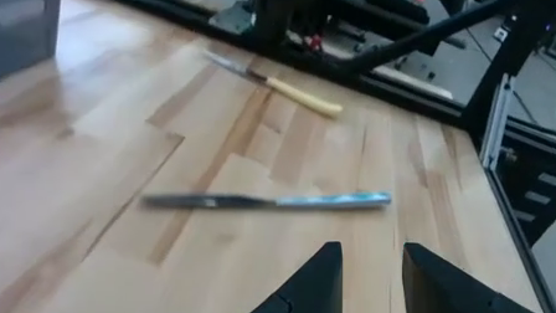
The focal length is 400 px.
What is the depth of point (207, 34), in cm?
62.0
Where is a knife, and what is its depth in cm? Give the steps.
Pixel: (351, 201)
Edge pixels: (142, 202), (390, 200)
Size in pixels = √((390 − 142)² + (202 − 200)²) = 248 px
True size ≈ 22.9 cm
Depth = focal length × true size ÷ size in pixels = 400 × 22.9 ÷ 248 = 36.9 cm
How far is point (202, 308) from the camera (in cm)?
25.4
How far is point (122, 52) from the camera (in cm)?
48.5
